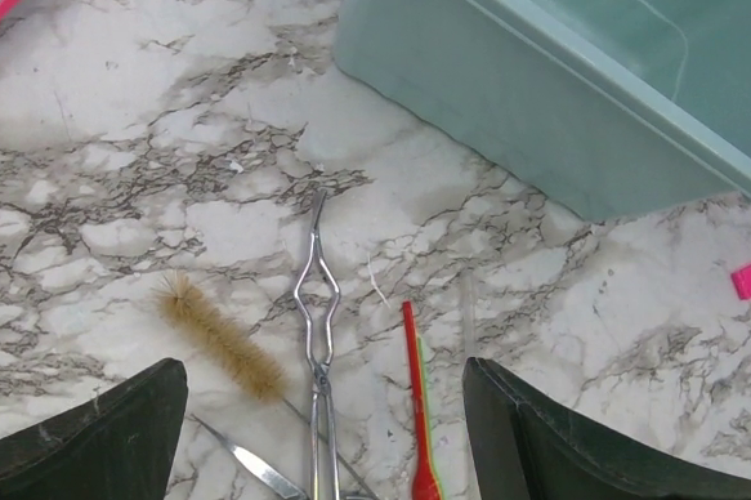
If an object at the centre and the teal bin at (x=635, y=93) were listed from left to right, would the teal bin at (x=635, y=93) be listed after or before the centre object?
after
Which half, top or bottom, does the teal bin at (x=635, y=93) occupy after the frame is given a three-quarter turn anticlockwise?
bottom
